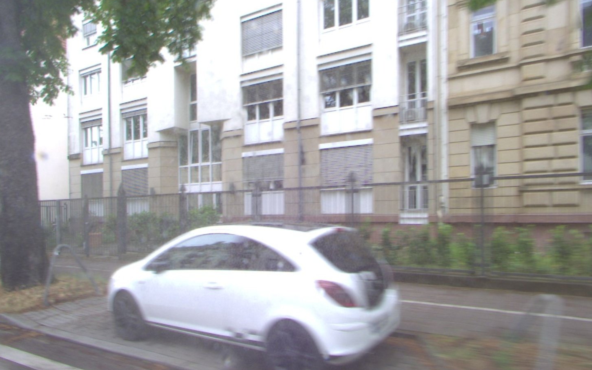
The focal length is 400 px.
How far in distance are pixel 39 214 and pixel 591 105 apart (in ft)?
45.3

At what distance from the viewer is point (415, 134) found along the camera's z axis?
13.9m

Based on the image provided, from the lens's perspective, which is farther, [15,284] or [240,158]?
[240,158]

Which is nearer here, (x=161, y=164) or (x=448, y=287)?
(x=448, y=287)

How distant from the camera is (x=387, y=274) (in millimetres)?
4377

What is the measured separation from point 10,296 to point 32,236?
1.14m

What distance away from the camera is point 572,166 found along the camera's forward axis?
11.5m

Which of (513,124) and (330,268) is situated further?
(513,124)

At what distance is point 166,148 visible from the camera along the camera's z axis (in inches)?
797

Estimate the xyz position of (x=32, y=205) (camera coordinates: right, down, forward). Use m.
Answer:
(-4.94, 0.37, 7.39)

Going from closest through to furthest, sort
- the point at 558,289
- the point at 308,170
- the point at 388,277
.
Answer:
1. the point at 388,277
2. the point at 558,289
3. the point at 308,170

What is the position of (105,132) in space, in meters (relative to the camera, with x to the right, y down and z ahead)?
(-10.66, -2.79, 22.48)

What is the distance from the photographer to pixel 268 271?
389 cm

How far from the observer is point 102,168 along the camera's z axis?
74.1ft

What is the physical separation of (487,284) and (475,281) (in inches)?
8.0

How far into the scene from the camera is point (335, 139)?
50.6ft

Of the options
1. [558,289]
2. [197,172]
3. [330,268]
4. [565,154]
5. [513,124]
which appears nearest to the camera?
[330,268]

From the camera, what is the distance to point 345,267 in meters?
3.92

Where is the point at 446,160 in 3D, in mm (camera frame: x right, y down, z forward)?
(4940, -754, 13419)

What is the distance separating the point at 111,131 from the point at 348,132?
45.8 ft

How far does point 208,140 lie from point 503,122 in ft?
45.6

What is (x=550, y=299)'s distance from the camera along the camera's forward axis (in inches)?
253

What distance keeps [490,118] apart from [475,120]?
0.44 m
